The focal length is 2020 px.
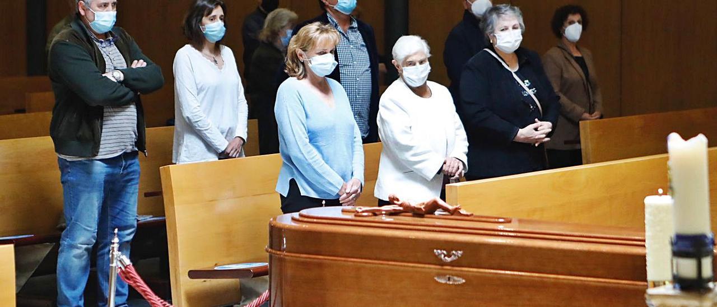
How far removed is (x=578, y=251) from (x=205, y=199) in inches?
168

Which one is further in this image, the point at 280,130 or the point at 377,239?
the point at 280,130

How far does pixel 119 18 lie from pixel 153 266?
1021 centimetres

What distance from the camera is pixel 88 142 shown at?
847 centimetres

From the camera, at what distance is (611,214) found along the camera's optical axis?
26.7 ft

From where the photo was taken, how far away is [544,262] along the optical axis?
170 inches

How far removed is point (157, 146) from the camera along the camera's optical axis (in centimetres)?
1105

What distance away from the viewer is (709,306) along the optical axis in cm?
233

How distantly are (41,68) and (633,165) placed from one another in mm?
14623

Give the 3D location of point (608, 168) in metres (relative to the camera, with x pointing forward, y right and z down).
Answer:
(8.12, 1.00, 0.06)

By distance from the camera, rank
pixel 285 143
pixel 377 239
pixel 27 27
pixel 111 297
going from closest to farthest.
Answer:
pixel 377 239 < pixel 111 297 < pixel 285 143 < pixel 27 27

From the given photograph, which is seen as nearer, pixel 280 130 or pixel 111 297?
pixel 111 297

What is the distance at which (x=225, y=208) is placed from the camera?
8.51 meters

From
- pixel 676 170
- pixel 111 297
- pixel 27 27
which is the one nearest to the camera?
pixel 676 170

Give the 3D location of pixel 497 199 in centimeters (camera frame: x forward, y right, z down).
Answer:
(723, 50, 17)

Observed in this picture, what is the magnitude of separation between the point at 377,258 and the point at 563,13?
8227 mm

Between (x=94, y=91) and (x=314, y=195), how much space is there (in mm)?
1109

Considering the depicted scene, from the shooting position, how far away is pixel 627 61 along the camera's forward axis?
1569 centimetres

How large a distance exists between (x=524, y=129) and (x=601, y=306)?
4.65 meters

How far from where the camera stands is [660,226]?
266 centimetres

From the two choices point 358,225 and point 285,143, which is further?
point 285,143

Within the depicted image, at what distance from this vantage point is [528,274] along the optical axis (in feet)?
14.2

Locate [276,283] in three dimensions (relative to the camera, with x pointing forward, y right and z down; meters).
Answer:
(5.01, -0.20, 0.32)
